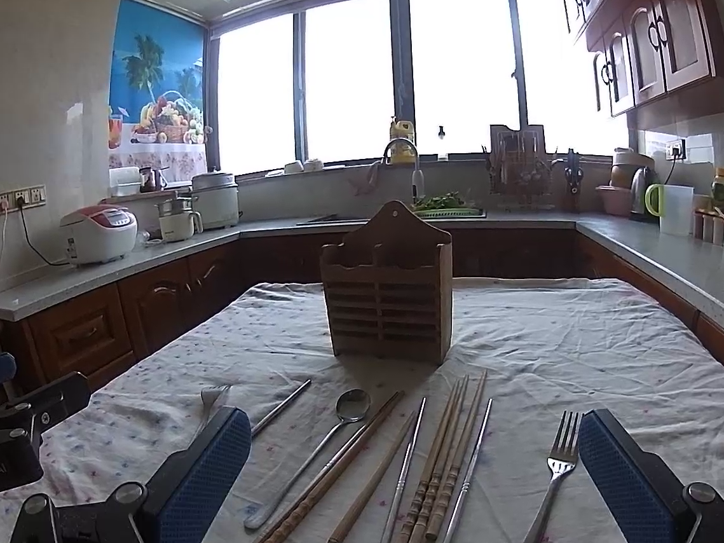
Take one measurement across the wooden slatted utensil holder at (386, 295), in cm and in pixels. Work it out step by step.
Actual size ≈ 19.2 cm
Opposite edges: (385, 203), (385, 358)
Apparent size = 358 - 203 = 155 px
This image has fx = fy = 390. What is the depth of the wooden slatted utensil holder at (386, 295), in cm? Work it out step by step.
Depth = focal length × actual size / apparent size = 390 × 19.2 / 155 = 48.3 cm
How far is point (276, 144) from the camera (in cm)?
224.5
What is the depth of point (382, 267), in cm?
43.8
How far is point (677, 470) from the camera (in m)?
0.231
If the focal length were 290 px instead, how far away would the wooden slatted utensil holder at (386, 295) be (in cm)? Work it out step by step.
Depth = focal length × actual size / apparent size = 290 × 19.2 / 155 = 35.9 cm
